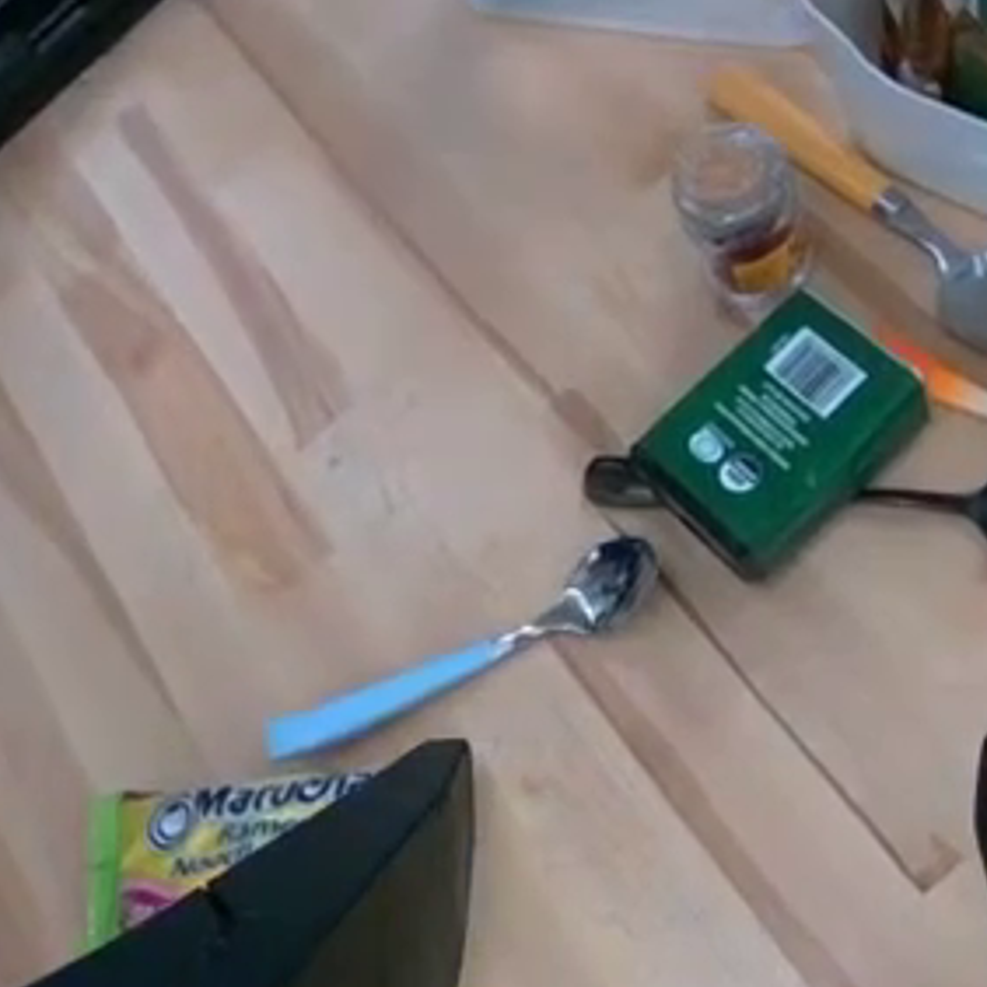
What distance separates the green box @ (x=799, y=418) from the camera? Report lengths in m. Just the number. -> 0.362
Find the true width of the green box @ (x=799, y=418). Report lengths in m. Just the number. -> 0.081
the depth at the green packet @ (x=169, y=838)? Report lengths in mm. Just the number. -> 384
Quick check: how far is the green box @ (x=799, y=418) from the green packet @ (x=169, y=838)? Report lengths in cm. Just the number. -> 25.2
